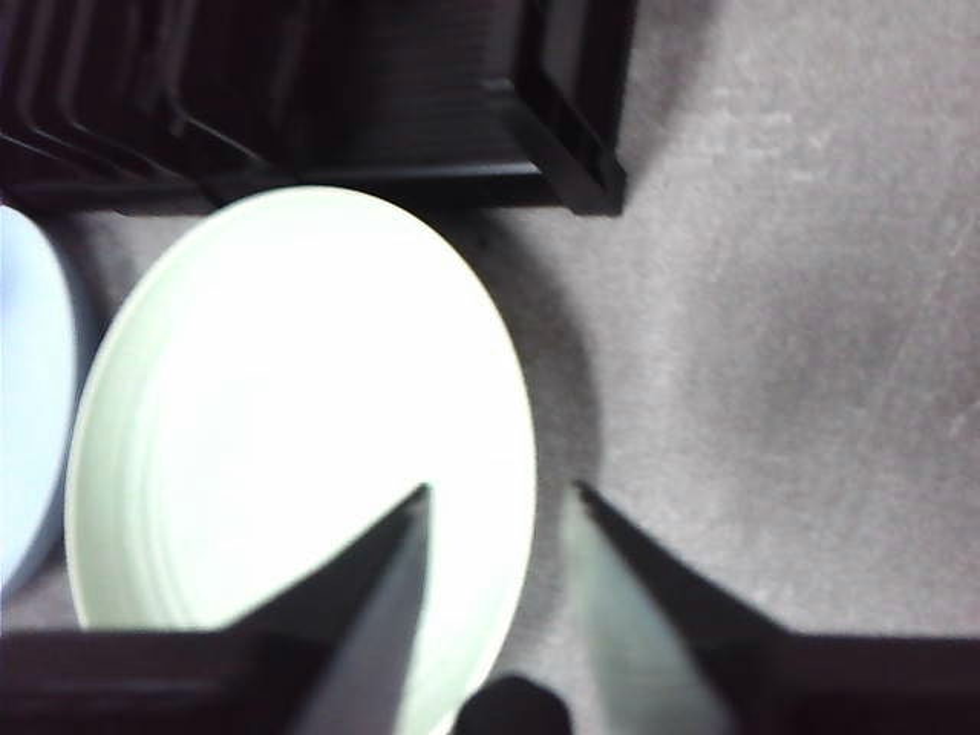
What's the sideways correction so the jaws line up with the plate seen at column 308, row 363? left by 2.8 inches
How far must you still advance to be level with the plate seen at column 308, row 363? roughly 4.9 inches
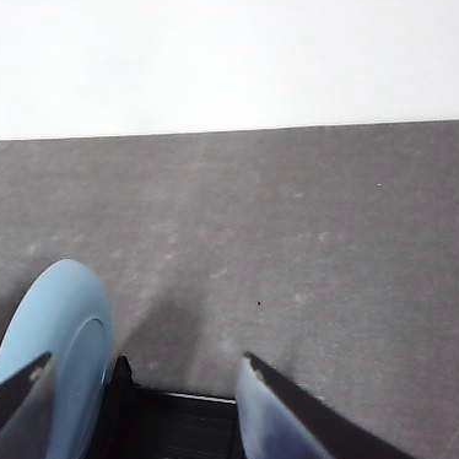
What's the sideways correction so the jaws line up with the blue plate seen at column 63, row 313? left by 2.2 inches
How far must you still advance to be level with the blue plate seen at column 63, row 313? roughly 8.4 inches
